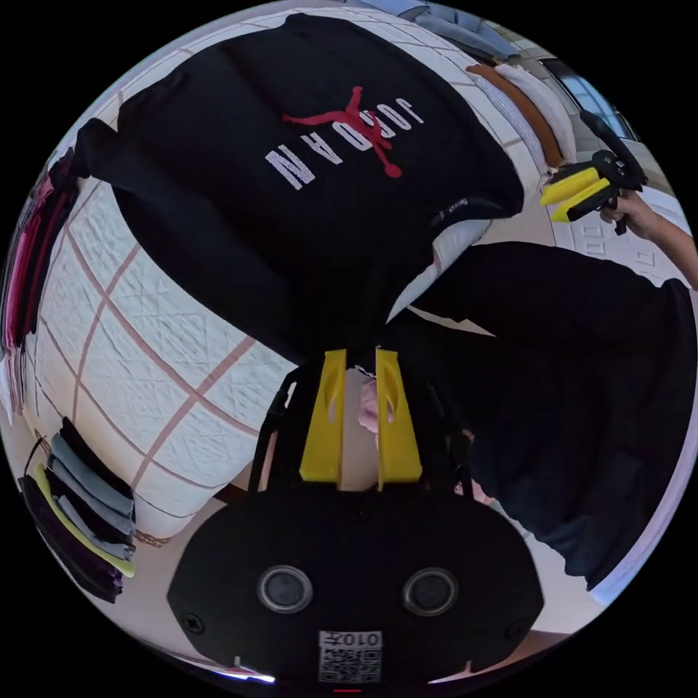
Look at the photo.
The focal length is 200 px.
In this image, the depth of the point at (368, 225) is roughly 0.20 m.
Judging by eye, the point at (309, 209) is 0.17 m from the camera.
Measured from the camera, the point at (324, 240) is 0.19 m away.
